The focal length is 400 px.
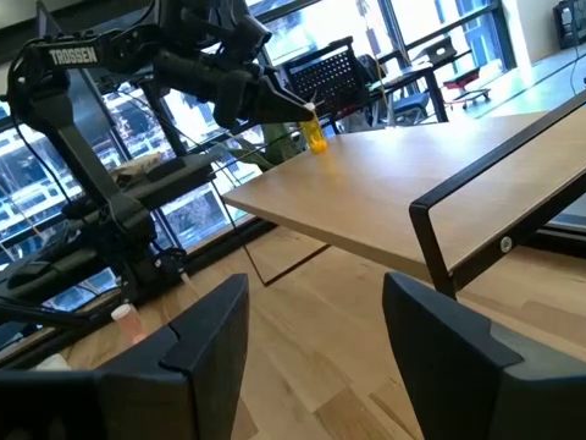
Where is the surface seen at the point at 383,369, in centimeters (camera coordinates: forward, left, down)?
(34.2, -7.8, 12.9)

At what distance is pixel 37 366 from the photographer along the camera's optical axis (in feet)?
2.146

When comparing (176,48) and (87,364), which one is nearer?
(176,48)

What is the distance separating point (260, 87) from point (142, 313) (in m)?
0.426

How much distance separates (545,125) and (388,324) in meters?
0.148

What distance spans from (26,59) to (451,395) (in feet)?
2.305

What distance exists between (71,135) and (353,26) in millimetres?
3112

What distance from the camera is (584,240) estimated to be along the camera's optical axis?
367 millimetres

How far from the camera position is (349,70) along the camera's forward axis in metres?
2.456

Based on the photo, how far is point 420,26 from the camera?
11.382 ft

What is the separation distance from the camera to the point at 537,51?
3.969m

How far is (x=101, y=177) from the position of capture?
66.6cm

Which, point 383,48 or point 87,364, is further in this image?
point 383,48

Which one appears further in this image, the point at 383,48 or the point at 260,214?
the point at 383,48

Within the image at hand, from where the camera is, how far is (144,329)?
60.3 cm

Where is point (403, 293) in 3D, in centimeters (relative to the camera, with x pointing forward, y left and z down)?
(9.2, -2.5, 1.7)

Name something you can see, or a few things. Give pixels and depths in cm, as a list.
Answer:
- small orange-yellow medicine bottle (313, 135): 51.9 cm

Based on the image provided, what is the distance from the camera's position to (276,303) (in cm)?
51.5
